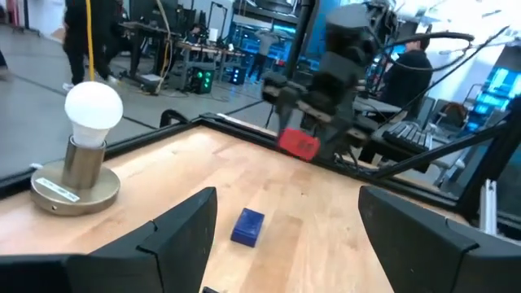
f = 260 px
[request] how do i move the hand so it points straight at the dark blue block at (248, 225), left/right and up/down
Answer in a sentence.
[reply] The offset is 3.0 cm left and 17.0 cm down.
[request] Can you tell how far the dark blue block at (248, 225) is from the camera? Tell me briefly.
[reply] Roughly 36.9 cm.
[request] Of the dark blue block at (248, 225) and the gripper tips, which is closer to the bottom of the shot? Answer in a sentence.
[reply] The dark blue block at (248, 225) is closer to the bottom edge than the gripper tips.
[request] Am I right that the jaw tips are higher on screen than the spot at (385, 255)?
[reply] Yes.
